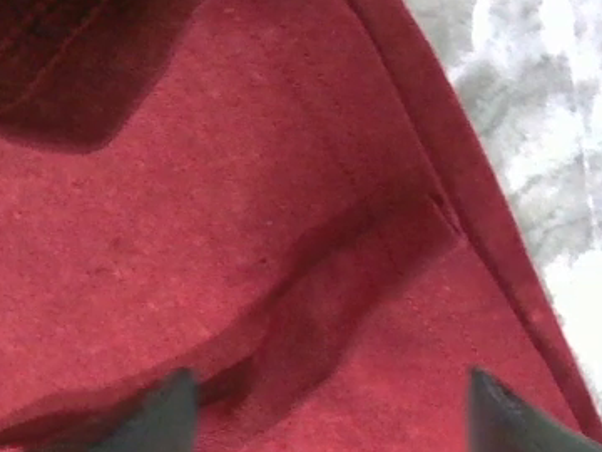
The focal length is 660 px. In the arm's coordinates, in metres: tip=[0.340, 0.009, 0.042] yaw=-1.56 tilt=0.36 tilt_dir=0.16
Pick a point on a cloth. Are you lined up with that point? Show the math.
Cloth: pixel (249, 133)
Spot straight below the gripper: (336, 330)
Error right in the image: about -0.019 m
Error up in the image: about 0.050 m
Image right, in the arm's axes = (cos(yaw), sin(yaw)) = (cos(-1.56), sin(-1.56)) = (0.011, -1.000)
Image up, in the arm's axes = (-sin(yaw), cos(yaw)) = (1.000, 0.011)
Move = error right * image right + error up * image up = -0.019 * (0.011, -1.000) + 0.050 * (1.000, 0.011) = (0.050, 0.020) m
Goal = tip + move = (0.340, 0.009) + (0.050, 0.020) = (0.390, 0.029) m
Length of the move = sqrt(0.050^2 + 0.020^2) = 0.054 m
Lined up (within 0.02 m)? 0.054 >= 0.02, so no
